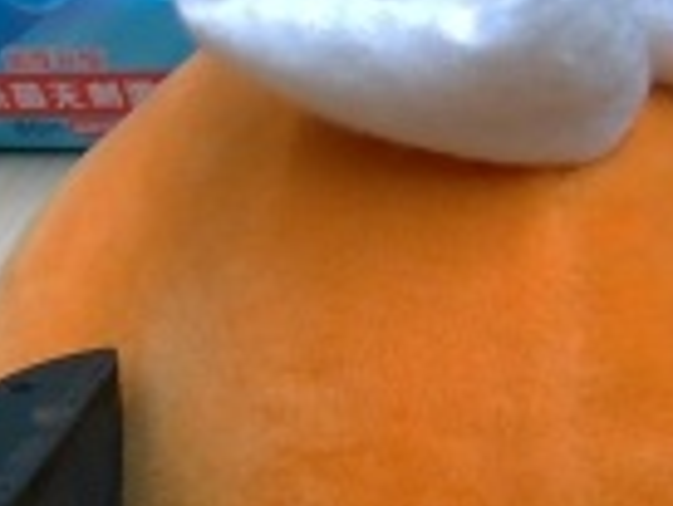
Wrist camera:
Tell me the distance between the camera and the toy seen at 449,493.
[A] 7.4 cm
[B] 12.2 cm
A
How far off is point 591,135 from whoever took this picture?
[A] 18.6 cm
[B] 9.2 cm
B
How far does the camera sit from point 311,140?
[A] 2.6 cm
[B] 16.5 cm
[C] 4.8 cm
[D] 8.9 cm
D
Is it more than 4.9 cm from the camera to point 493,61?
[A] Yes
[B] No
A
Range to point 596,90?
[A] 8.8 cm
[B] 18.2 cm
A
Please report the distance between the lens and point 631,194.
[A] 3.6 cm
[B] 5.8 cm
[C] 9.4 cm
C
Find the depth of point 582,277.
[A] 9.0 cm
[B] 95.0 cm
[C] 43.3 cm
[D] 19.8 cm
A
